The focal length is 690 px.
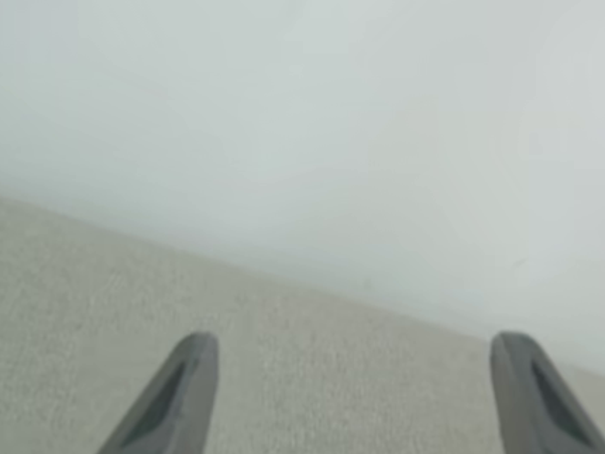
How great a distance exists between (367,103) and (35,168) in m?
0.25

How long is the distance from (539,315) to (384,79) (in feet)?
0.88

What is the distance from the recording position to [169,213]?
55.8 centimetres

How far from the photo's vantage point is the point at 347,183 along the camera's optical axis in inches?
21.70

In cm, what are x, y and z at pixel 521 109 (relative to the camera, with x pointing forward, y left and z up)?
(52.6, -16.8, 9.0)

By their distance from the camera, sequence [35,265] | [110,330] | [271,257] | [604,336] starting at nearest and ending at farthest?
[110,330]
[35,265]
[271,257]
[604,336]

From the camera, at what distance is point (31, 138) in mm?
526

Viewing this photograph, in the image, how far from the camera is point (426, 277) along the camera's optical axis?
23.38 inches

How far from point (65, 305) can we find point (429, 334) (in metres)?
0.23

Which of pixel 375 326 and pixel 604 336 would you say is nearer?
pixel 375 326

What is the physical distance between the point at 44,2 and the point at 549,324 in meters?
0.49

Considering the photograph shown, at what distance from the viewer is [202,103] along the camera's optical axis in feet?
1.70

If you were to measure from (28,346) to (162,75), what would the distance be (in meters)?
0.27

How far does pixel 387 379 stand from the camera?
0.37m

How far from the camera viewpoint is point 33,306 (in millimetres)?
319

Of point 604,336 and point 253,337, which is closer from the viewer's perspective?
point 253,337

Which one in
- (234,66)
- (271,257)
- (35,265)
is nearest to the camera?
(35,265)

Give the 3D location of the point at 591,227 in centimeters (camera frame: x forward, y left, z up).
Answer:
(57.6, -24.7, 0.0)

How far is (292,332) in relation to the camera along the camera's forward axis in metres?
0.38

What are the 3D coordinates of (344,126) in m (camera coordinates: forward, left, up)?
(0.528, -0.032, 0.076)

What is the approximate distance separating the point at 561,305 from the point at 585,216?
3.56 inches

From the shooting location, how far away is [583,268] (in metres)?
0.59
